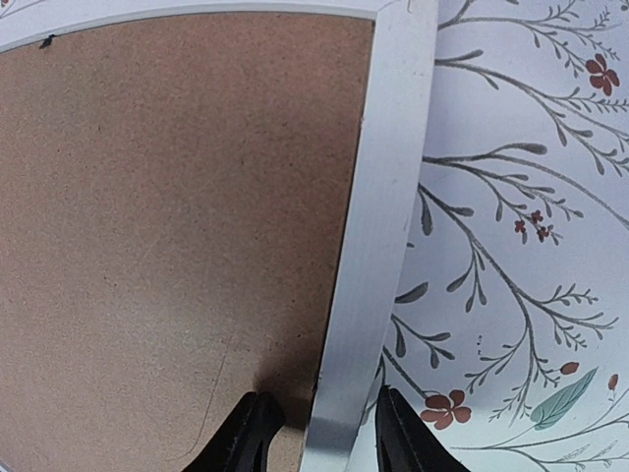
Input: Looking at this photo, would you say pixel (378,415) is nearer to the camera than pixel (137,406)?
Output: Yes
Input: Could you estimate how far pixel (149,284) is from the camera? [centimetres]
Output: 10.2 centimetres
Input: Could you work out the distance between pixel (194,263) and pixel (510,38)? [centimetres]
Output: 11.9 centimetres
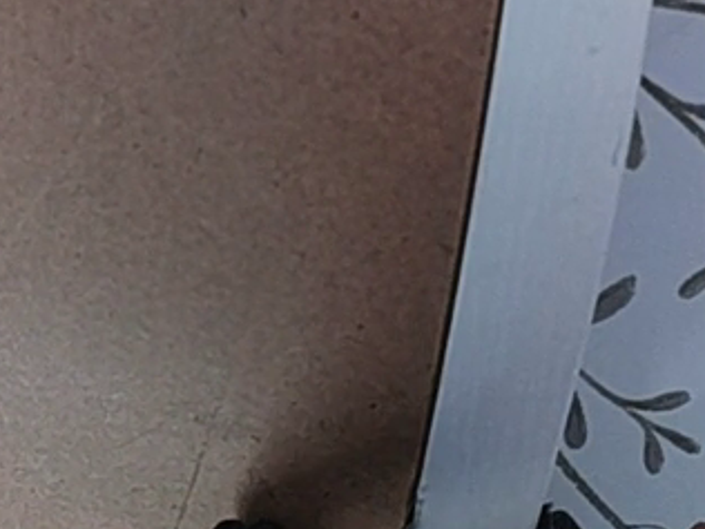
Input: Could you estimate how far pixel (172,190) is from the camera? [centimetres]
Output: 9.5 centimetres
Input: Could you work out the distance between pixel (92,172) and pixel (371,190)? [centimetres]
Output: 3.7 centimetres
